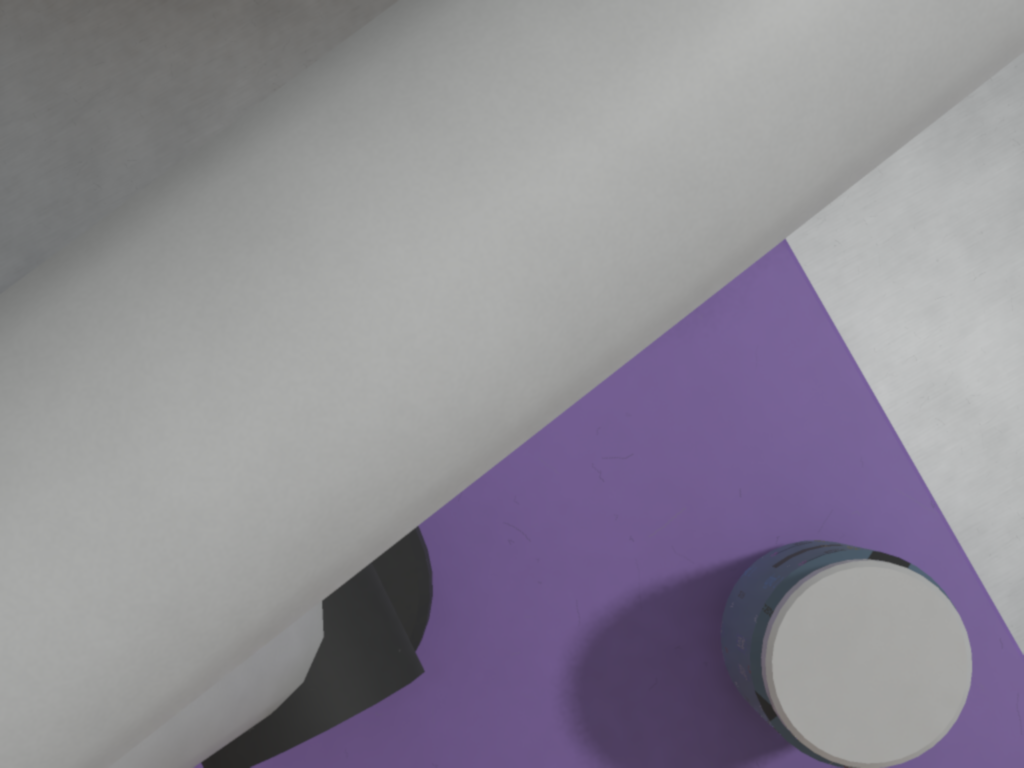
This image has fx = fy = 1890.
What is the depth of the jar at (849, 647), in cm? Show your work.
Real size ~ 7.5 cm
Edge pixels: (772, 726), (924, 573)
Size in pixels = sqrt((924 - 772)**2 + (726 - 573)**2) = 216 px
Depth = focal length * real size / size in pixels = 1890 * 7.5 / 216 = 65.6 cm
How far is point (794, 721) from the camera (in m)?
0.640
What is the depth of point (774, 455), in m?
0.764
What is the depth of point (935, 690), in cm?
64.0
